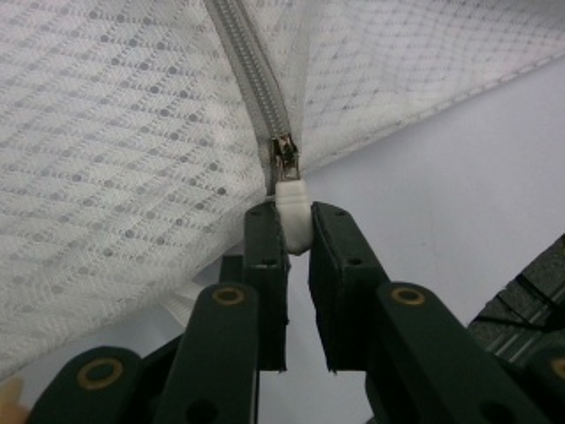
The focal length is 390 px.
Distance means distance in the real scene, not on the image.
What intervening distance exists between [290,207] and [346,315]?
1.32 inches

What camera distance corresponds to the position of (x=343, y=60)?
0.151 m

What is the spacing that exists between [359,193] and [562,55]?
0.142 meters

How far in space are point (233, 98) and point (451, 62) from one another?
0.378ft

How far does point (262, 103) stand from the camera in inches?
4.16

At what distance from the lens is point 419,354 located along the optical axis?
5.0 centimetres

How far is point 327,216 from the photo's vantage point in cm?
9.0

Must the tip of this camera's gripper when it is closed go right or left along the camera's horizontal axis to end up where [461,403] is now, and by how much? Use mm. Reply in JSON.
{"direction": "right", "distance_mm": 17}

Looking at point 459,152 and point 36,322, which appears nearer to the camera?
point 36,322

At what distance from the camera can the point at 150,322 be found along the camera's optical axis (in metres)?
0.116

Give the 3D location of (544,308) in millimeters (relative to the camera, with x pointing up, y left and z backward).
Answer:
(-262, -712, -1081)

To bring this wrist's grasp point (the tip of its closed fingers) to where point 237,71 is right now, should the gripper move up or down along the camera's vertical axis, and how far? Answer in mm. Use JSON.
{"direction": "up", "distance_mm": 46}

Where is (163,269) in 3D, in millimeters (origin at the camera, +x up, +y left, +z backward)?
(-17, 35, -112)

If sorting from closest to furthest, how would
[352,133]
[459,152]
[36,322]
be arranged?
[36,322]
[352,133]
[459,152]

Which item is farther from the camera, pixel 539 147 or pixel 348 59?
pixel 539 147

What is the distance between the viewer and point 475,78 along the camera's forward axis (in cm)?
17.9

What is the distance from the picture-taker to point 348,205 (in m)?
0.150

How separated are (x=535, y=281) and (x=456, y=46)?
112.6cm

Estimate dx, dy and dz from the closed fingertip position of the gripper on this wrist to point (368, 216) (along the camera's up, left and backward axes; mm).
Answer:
(5, -31, -40)

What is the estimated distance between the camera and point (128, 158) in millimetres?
107

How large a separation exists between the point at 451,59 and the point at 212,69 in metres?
0.119

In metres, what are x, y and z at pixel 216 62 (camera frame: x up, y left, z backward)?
(0.043, 0.019, -0.108)

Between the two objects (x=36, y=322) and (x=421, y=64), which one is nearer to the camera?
(x=36, y=322)

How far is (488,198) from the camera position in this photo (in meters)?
0.177

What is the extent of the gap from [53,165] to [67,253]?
0.087 ft

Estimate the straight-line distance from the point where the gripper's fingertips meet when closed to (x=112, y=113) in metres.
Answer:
0.066

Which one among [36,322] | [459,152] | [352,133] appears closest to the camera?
[36,322]
